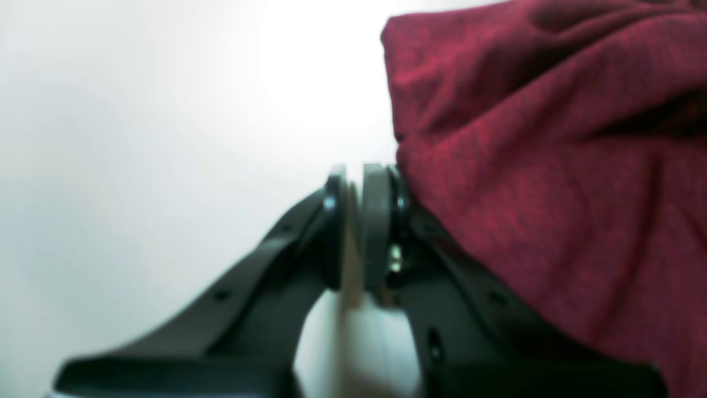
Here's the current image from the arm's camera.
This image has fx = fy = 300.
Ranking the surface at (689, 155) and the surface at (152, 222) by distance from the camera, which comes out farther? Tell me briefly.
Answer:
Probably the surface at (152, 222).
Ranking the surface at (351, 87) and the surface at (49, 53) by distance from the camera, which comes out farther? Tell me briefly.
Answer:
Probably the surface at (49, 53).
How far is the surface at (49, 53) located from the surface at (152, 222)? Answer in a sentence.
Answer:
That's roughly 9.5 cm.
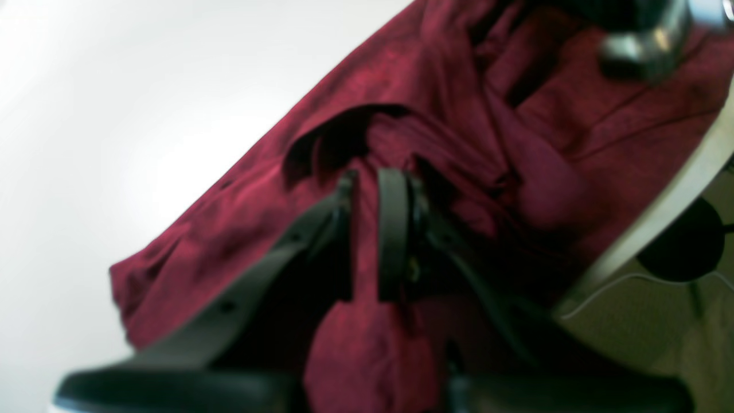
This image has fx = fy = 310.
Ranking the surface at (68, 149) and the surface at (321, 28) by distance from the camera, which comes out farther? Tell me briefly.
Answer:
Probably the surface at (68, 149).
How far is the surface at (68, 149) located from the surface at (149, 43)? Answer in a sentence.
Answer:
That's roughly 10.8 cm.
